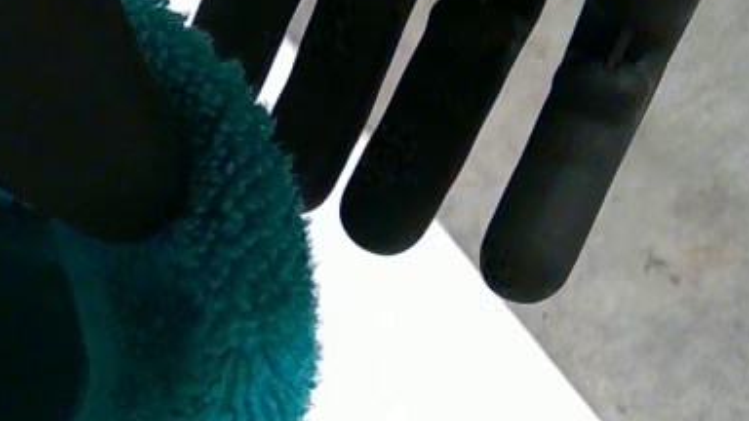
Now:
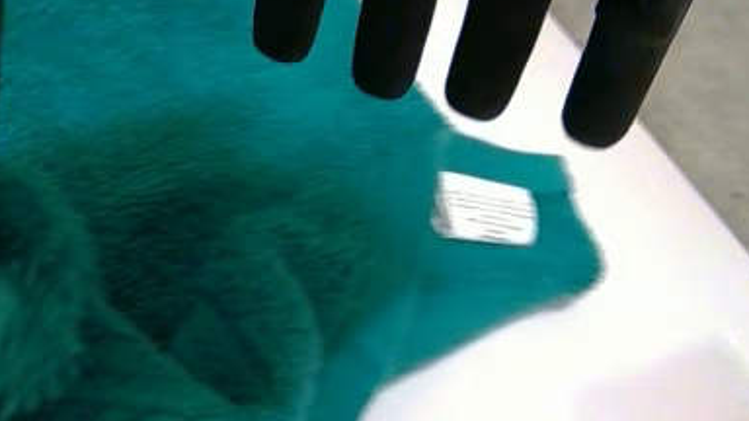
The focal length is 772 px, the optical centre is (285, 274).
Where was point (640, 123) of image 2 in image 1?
[460, 249]
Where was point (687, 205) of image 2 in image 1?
[504, 329]
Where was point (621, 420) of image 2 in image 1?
out of view
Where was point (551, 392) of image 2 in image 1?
out of view
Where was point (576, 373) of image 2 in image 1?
out of view
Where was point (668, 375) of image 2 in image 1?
out of view
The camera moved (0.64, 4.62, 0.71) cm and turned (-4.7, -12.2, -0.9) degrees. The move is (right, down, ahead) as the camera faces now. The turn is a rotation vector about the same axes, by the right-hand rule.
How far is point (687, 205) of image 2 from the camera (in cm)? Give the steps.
In image 1: (504, 329)
Lens distortion: small
Without the rotation = (504, 329) rotated by (4.7, 12.2, 0.9) degrees = (695, 273)
Disparity in y = 273 - 205 = 68 px
Pixels from centre = 273 - 274 = -1 px
Depth = (focal length × move down - pixels from centre × move ahead) / disparity = (772 × 4.62 - (-1) × 0.71) / 68 = (3566.64 - (-0.71)) / 68 = 3567.35 / 68 = 52.5 cm
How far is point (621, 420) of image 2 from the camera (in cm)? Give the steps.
In image 1: out of view, so can't triangulate
Estimated depth ≈ 29.4 cm
